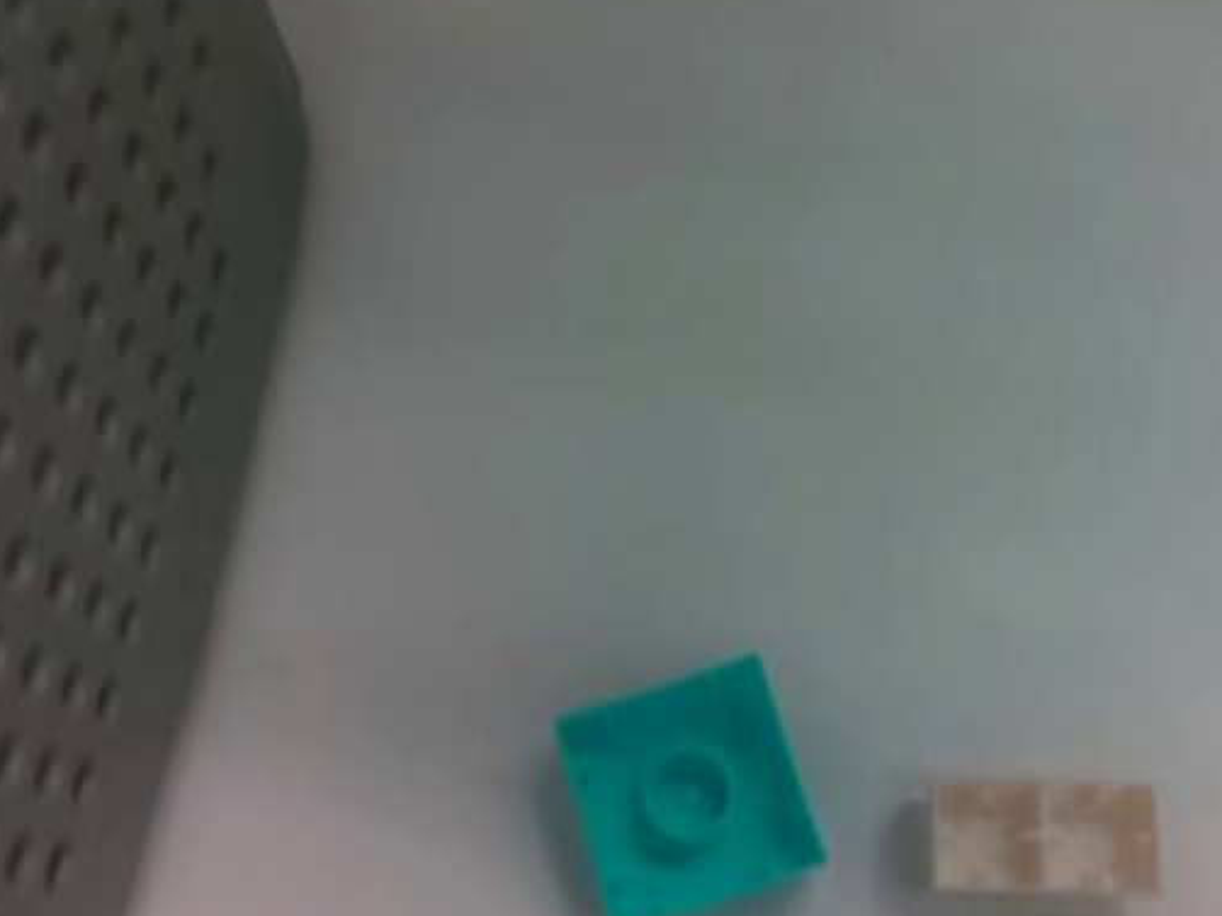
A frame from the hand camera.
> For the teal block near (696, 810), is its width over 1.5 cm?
Yes.
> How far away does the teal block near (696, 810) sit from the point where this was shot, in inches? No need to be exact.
That's 8 in.
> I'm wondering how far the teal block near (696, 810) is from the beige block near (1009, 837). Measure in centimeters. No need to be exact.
Roughly 4 cm in a straight line.
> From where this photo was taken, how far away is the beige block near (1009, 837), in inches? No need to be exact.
Its depth is about 8 in.
